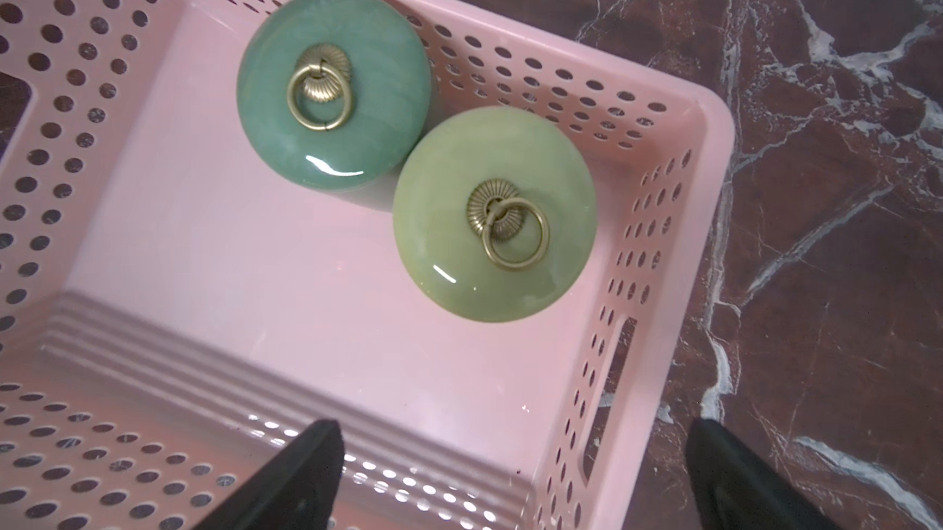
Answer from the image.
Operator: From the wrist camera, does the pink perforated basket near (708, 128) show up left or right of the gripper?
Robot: right
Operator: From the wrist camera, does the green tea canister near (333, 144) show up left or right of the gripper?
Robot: left
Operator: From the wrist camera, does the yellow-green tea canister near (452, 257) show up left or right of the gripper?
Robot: left
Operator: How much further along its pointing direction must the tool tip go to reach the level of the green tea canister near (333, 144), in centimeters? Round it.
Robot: about 8 centimeters
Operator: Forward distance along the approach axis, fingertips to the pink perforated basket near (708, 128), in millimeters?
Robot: about 90 millimeters
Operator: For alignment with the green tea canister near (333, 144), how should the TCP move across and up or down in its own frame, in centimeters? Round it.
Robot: left: 7 centimeters / up: 5 centimeters
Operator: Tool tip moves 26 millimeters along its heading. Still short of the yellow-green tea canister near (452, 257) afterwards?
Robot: yep
